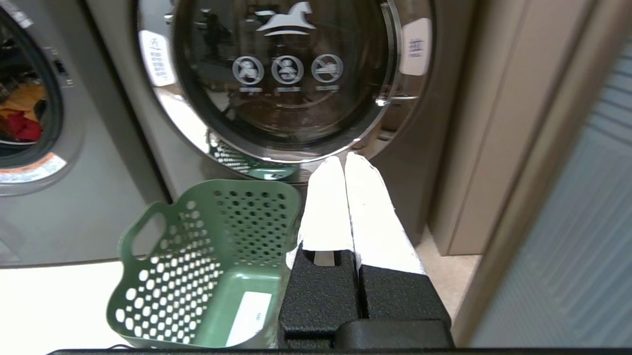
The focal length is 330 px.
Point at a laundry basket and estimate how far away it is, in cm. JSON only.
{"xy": [198, 294], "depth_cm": 77.8}
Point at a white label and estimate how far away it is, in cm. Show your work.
Position in the image: (154, 43)
Edges: (152, 32), (162, 85)
Span in the image = sqrt((162 - 152)**2 + (85 - 32)**2) = 54 px
Real span ~ 9.4 cm
Distance from the camera = focal length * real span / span in the image = 330 * 9.4 / 54 = 57.4 cm
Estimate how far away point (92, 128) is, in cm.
70.6
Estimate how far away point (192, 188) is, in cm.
73.6
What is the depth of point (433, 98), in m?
0.65
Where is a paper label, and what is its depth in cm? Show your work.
Position in the image: (417, 30)
Edges: (414, 75), (418, 19)
Span in the image = sqrt((418 - 414)**2 + (75 - 19)**2) = 56 px
Real span ~ 9.4 cm
Distance from the camera = focal length * real span / span in the image = 330 * 9.4 / 56 = 55.4 cm
